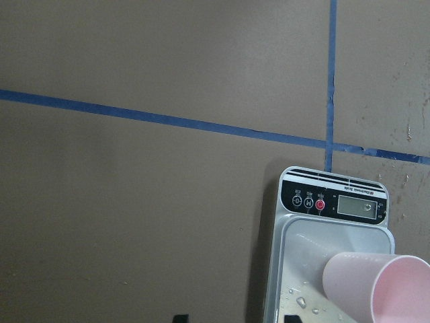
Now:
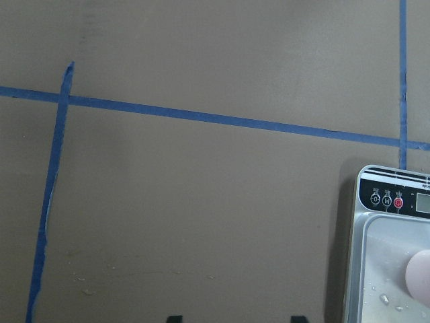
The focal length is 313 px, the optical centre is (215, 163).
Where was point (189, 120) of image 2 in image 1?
[104, 117]
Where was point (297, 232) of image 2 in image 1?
[218, 235]
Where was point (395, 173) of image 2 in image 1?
[318, 175]
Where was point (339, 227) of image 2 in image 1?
[262, 229]
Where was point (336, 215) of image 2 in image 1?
[260, 217]
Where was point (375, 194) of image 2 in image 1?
[297, 196]
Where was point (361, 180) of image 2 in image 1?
[283, 181]
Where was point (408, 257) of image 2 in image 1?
[325, 259]
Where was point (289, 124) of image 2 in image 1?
[214, 124]
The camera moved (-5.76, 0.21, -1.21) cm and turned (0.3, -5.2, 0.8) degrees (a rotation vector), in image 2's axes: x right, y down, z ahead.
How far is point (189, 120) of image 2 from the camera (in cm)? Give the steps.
In image 1: (104, 117)
Lens distortion: small
With the camera's turn undone = (104, 117) rotated by (-0.3, 5.2, -0.8) degrees = (135, 121)
Disparity in x = 135 − 189 = -54 px
Pixels from centre = 135 − 215 = -80 px
Depth = (focal length × move right − pixels from centre × move ahead) / disparity = (313 × (-5.76) − (-80) × (-1.21)) / (-54) = (-1802.88 − 96.8) / (-54) = -1899.68 / (-54) = 35.2 cm
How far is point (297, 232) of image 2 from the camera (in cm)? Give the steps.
In image 1: (218, 235)
Lens distortion: small
With the camera's turn undone = (218, 235) rotated by (-0.3, 5.2, -0.8) degrees = (248, 237)
Disparity in x = 248 − 297 = -49 px
Pixels from centre = 248 − 215 = 33 px
Depth = (focal length × move right − pixels from centre × move ahead) / disparity = (313 × (-5.76) − 33 × (-1.21)) / (-49) = (-1802.88 − (-39.93)) / (-49) = -1762.95 / (-49) = 36.0 cm
